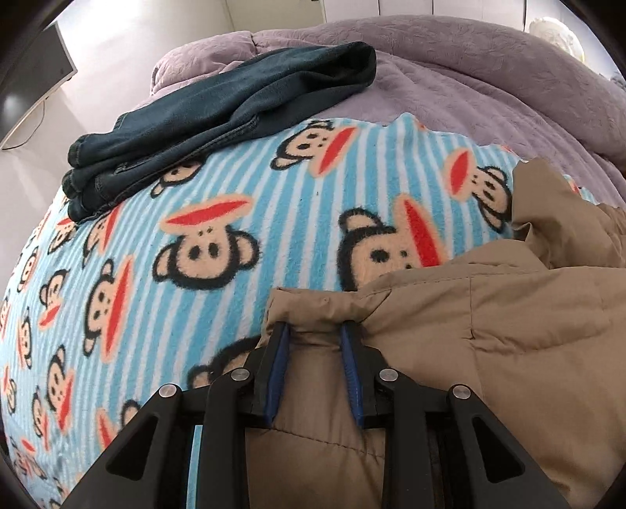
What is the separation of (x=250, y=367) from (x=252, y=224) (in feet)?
0.32

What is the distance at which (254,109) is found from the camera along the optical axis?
0.661 feet

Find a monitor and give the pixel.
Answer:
(35,66)

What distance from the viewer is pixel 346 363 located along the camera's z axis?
0.310 ft

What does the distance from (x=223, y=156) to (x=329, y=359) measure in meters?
0.20

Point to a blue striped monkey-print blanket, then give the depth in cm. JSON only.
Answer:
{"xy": [234, 204], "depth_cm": 16.3}

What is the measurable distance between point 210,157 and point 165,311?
0.15 metres

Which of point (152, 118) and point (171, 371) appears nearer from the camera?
point (171, 371)

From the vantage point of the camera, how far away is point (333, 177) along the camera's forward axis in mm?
163

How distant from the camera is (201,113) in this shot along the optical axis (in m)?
0.21

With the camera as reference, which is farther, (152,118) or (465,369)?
(152,118)

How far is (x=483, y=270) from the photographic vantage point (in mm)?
109

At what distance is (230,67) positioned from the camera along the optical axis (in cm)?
35.3

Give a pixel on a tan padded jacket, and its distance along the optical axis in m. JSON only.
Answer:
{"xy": [488, 320], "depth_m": 0.100}

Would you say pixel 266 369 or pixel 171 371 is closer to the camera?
pixel 266 369

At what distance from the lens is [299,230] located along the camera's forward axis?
0.477 ft

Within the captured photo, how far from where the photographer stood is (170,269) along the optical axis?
0.14 meters

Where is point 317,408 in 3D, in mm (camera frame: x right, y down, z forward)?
(1, 61, 92)

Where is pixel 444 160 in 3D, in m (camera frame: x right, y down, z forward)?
(0.107, -0.088, 0.165)

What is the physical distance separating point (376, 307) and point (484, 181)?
15.0 centimetres
